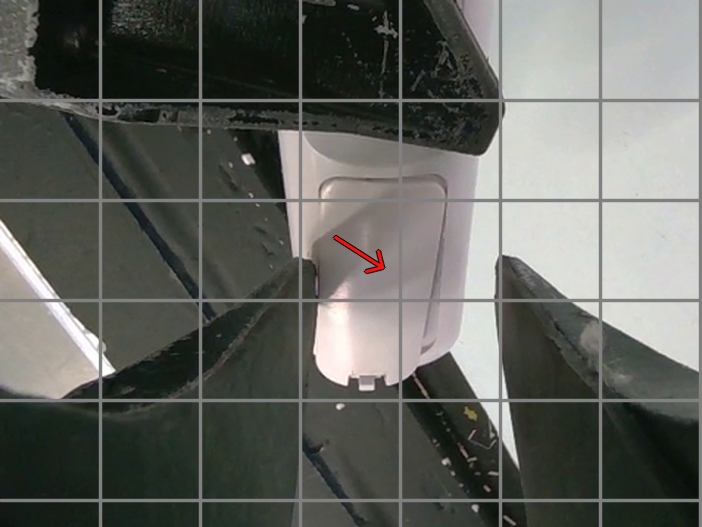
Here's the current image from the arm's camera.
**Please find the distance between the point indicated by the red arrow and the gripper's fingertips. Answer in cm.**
0.5 centimeters

